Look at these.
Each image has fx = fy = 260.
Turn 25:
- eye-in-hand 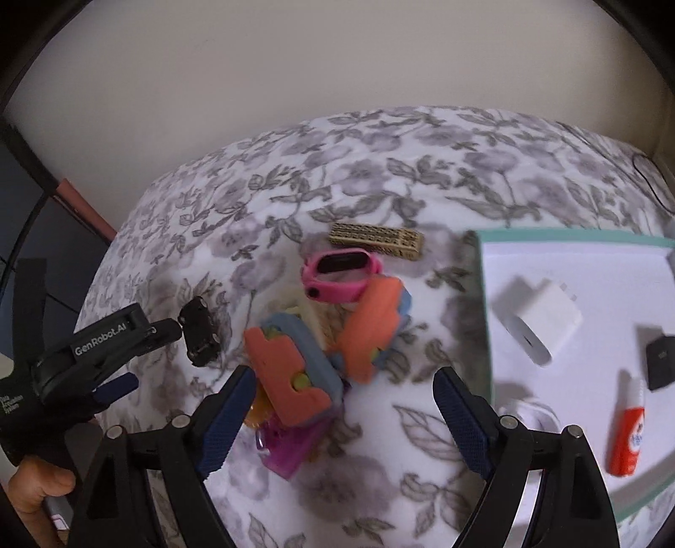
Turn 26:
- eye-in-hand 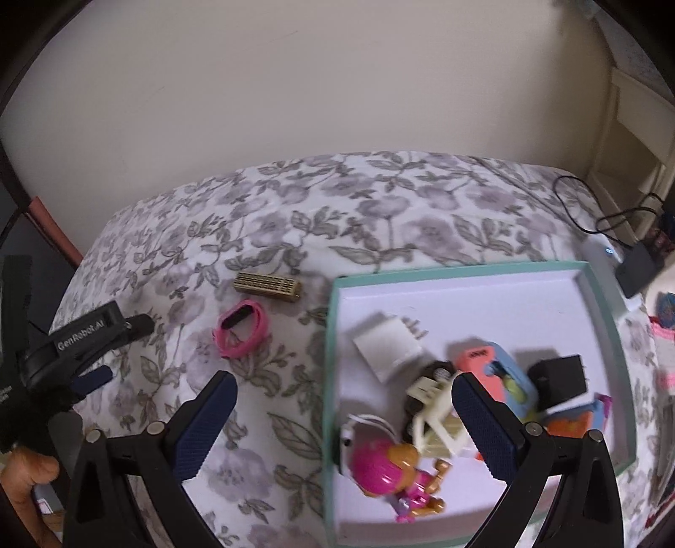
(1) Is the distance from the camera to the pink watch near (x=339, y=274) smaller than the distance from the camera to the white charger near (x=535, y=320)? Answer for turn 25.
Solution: No
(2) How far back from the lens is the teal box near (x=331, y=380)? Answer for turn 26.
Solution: 0.200 meters
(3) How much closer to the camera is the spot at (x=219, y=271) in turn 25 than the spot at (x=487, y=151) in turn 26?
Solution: 0.109 meters
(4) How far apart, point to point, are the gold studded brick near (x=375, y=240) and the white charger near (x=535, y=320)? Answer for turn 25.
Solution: 0.140 meters
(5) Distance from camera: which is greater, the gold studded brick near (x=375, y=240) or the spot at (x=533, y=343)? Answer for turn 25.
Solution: The gold studded brick near (x=375, y=240)
